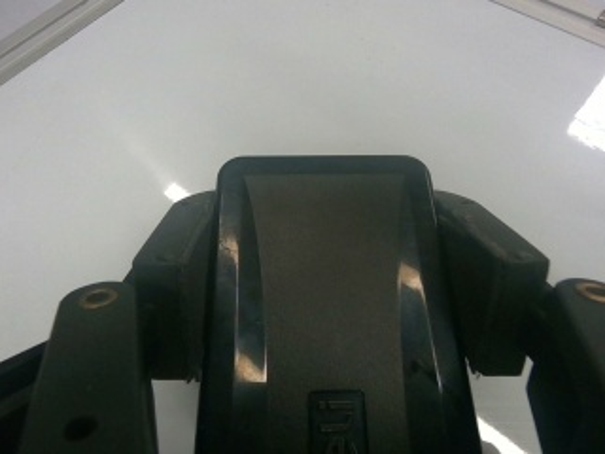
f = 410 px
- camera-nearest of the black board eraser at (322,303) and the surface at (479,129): black board eraser at (322,303)
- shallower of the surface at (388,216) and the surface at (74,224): surface at (388,216)
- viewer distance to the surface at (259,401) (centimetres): 6.9
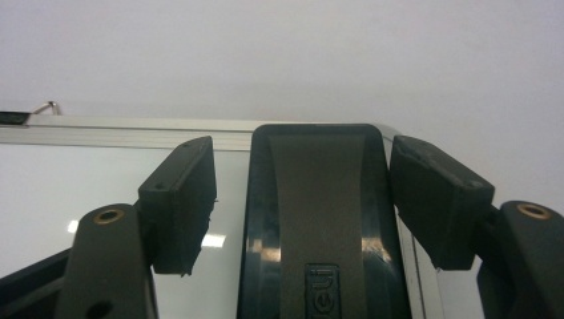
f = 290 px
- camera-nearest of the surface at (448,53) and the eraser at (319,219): eraser at (319,219)
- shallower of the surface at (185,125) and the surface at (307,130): surface at (307,130)
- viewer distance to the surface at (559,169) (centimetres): 14.3
